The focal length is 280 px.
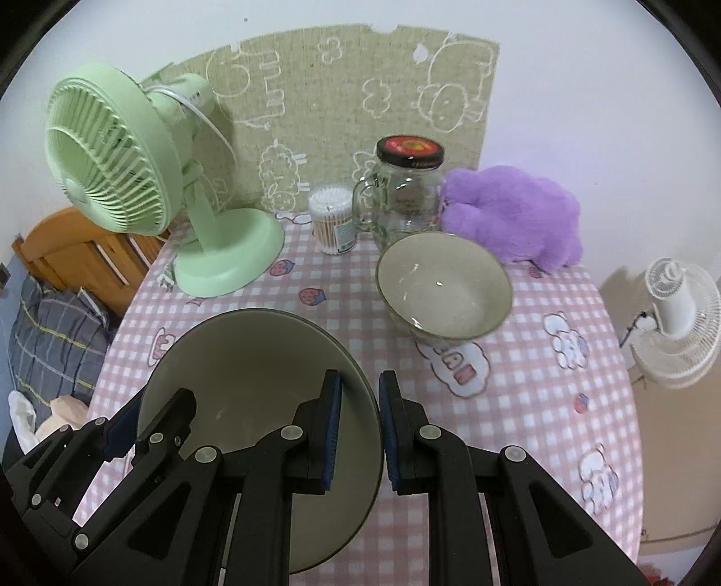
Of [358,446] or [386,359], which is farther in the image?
[386,359]

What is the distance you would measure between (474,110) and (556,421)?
368 mm

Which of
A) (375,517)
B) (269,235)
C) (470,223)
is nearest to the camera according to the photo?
(375,517)

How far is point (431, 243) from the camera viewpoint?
0.869 feet

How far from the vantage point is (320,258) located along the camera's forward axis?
1.126ft

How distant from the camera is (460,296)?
0.27 meters

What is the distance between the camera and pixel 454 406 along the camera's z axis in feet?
0.76

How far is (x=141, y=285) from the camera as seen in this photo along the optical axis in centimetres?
33.0

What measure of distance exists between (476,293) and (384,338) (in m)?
0.10

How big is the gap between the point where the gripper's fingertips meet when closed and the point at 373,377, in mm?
124

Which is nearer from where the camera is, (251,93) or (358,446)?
(358,446)

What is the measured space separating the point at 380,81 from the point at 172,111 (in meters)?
0.23

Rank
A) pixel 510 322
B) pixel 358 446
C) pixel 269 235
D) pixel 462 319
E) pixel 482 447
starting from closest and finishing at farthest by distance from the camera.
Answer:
1. pixel 358 446
2. pixel 482 447
3. pixel 462 319
4. pixel 510 322
5. pixel 269 235

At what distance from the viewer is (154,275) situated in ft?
1.12

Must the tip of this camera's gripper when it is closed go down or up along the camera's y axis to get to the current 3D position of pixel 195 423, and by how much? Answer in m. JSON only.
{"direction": "down", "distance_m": 0.027}

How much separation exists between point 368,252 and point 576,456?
342 mm

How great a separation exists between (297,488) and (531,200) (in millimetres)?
361

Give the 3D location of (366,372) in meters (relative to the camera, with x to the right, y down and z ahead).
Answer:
(0.008, 0.058, 0.254)

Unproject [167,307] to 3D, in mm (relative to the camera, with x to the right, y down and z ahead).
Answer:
(-252, -2, 305)

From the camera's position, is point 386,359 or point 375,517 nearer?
point 375,517

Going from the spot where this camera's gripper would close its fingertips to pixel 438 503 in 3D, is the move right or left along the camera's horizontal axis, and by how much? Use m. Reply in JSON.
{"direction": "right", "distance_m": 0.018}

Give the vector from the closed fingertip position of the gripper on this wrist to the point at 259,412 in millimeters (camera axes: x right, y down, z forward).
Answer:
(-59, 23, 17)

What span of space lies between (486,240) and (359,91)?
0.24 m

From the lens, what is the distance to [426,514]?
0.18 metres

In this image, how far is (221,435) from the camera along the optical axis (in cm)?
13.4

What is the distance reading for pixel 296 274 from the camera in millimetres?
328

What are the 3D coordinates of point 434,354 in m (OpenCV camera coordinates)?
(0.074, 0.044, 0.262)
